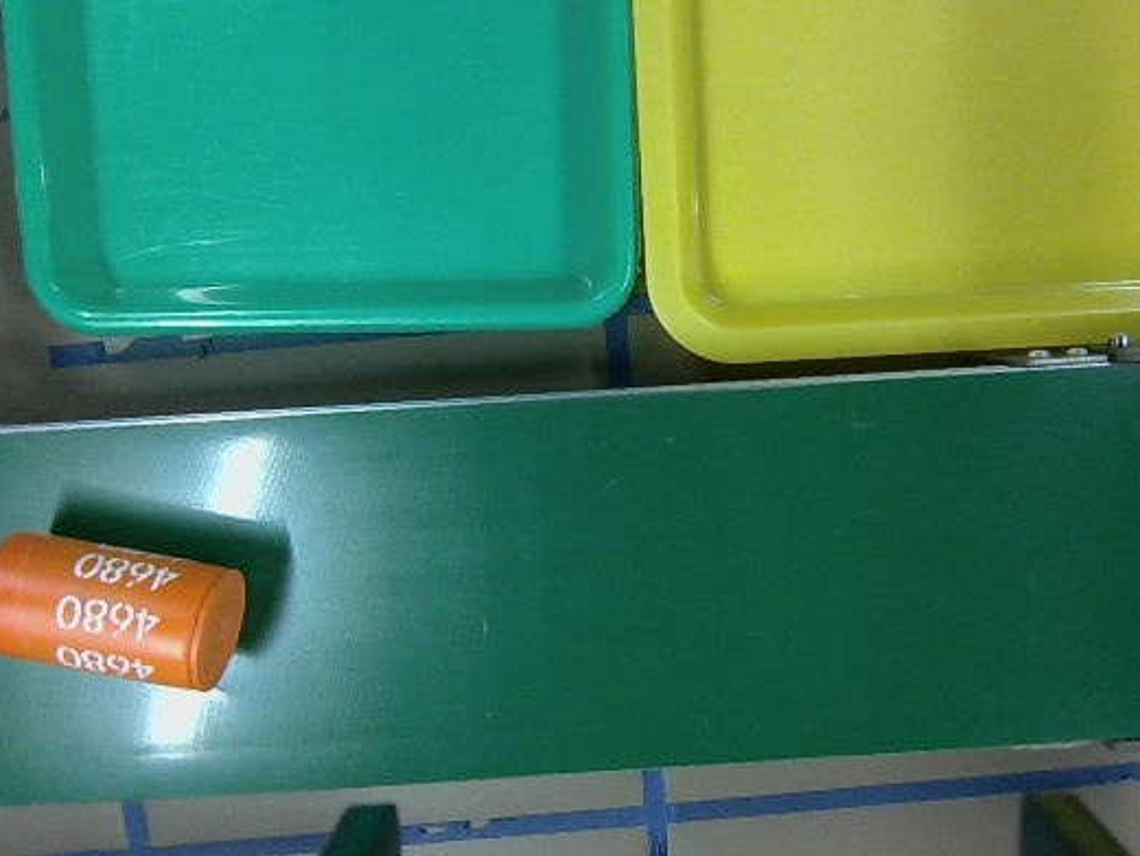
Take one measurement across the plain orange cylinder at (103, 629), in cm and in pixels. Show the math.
Real span ≈ 4.6 cm
Edge pixels: (96, 673), (118, 548)
Span in the image = √((118 − 96)² + (673 − 548)²) = 127 px
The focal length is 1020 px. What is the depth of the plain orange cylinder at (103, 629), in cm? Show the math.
Distance = focal length × real span ÷ span in the image = 1020 × 4.6 ÷ 127 = 36.9 cm
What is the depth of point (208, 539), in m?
0.392
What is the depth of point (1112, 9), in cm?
42.6
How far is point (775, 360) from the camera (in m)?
0.420
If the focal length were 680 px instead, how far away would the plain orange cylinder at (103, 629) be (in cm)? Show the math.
Distance = focal length × real span ÷ span in the image = 680 × 4.6 ÷ 127 = 24.6 cm
